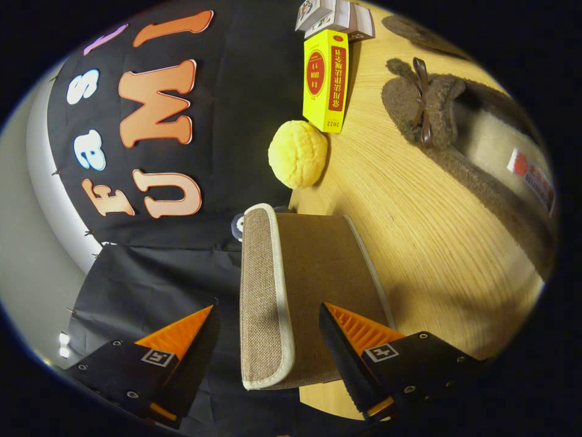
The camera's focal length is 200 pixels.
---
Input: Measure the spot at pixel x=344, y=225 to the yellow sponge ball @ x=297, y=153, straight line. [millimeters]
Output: around 196 millimeters
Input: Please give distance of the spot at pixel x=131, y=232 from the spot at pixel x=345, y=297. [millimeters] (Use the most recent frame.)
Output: around 1173 millimeters
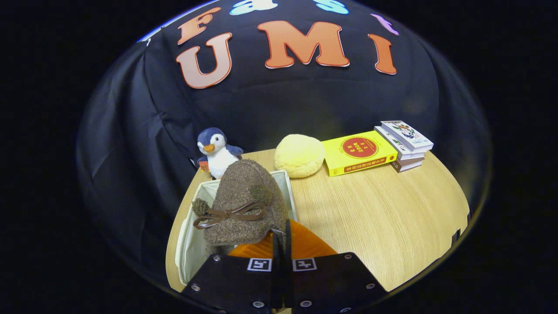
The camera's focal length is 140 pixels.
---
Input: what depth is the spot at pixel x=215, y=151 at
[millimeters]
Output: around 435 millimeters
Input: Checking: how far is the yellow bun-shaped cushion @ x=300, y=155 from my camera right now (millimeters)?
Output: around 408 millimeters
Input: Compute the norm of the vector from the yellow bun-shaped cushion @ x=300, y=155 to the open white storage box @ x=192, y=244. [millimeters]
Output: around 364 millimeters
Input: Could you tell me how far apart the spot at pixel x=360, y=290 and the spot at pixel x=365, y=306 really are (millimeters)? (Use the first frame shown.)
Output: around 23 millimeters
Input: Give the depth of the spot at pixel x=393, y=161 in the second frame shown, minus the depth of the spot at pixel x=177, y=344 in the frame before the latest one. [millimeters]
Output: 343 millimeters
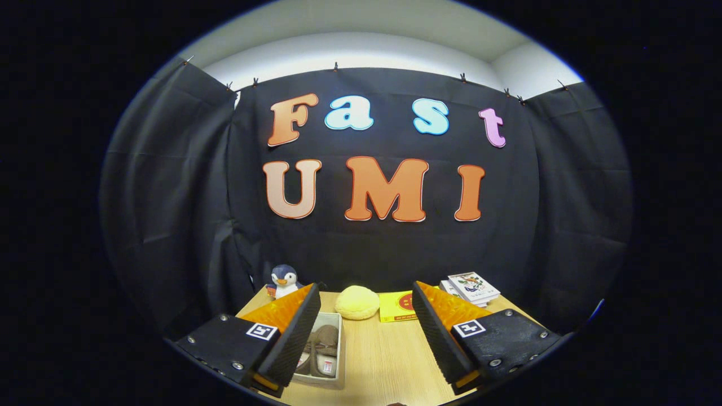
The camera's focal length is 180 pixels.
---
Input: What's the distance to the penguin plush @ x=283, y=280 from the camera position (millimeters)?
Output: around 581 millimeters
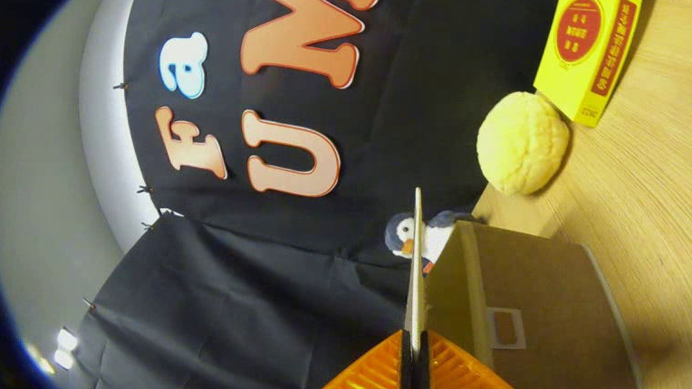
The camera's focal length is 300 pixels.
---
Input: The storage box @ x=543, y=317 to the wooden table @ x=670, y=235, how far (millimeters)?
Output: around 144 millimeters
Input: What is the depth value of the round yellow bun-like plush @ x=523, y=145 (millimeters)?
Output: around 335 millimeters
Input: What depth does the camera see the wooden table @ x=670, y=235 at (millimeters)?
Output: around 130 millimeters
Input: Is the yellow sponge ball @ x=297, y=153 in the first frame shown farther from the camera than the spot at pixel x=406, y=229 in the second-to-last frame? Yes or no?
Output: no
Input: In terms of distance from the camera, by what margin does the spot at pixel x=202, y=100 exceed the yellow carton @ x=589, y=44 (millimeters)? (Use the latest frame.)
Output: around 554 millimeters
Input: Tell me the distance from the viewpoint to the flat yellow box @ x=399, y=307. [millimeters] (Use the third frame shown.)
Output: around 594 millimeters
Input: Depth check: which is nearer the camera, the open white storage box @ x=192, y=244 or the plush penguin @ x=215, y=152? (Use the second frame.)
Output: the open white storage box
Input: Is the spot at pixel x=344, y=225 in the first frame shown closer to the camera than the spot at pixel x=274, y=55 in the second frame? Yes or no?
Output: yes
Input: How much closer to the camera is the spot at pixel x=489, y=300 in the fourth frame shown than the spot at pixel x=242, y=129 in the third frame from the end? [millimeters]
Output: 486 millimeters
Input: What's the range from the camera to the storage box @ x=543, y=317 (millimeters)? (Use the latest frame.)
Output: around 165 millimeters
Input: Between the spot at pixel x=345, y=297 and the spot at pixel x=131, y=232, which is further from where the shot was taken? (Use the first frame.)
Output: the spot at pixel x=131, y=232
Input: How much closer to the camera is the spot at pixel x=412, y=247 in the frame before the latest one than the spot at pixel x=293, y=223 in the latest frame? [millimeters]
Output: 198 millimeters
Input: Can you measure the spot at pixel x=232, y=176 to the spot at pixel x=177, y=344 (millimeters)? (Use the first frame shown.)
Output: around 735 millimeters
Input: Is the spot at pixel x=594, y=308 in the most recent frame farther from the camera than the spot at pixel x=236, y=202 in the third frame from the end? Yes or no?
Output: yes
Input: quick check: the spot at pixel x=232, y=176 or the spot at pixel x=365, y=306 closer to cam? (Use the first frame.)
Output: the spot at pixel x=365, y=306
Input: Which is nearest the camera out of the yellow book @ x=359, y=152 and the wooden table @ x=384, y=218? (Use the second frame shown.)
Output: the wooden table
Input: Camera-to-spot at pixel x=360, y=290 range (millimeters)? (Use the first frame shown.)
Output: around 209 millimeters
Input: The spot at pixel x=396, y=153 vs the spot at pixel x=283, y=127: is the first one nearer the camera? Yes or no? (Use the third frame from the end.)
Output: yes
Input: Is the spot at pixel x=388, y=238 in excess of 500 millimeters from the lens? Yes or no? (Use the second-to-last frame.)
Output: yes
